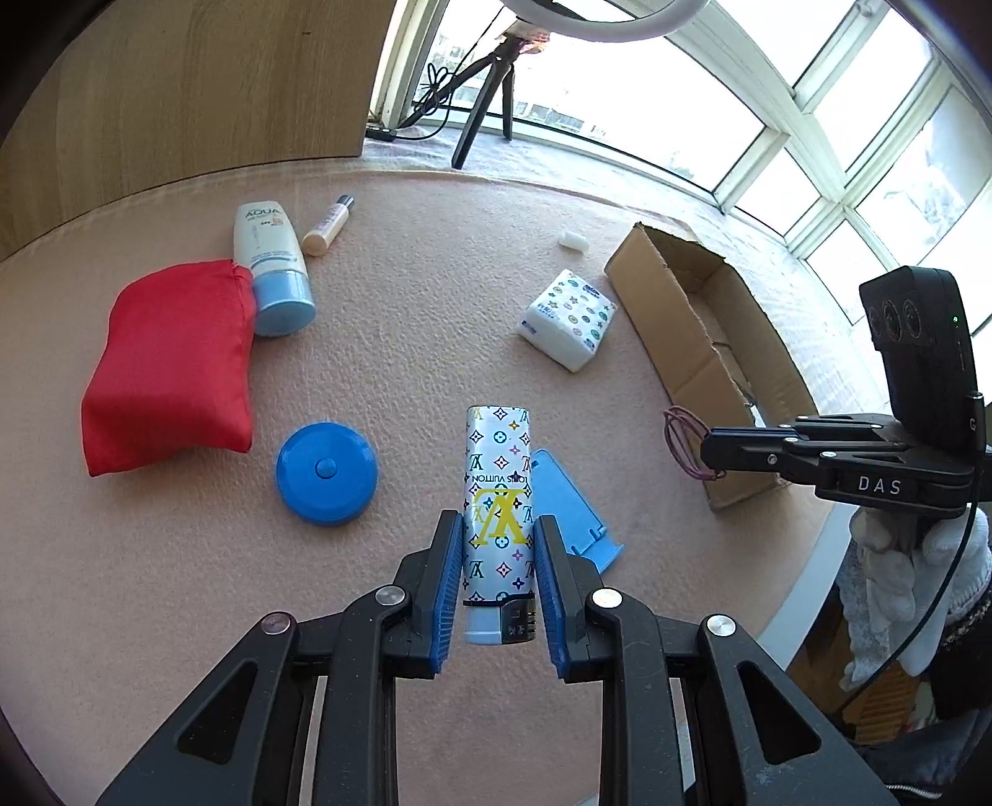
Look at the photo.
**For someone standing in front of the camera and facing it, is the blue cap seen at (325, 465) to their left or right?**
right

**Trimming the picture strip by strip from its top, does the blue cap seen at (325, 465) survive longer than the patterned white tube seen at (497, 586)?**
no

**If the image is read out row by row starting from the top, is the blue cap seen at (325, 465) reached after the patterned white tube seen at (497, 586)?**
no

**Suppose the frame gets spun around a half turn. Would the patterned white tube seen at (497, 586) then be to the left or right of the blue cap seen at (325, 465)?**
left

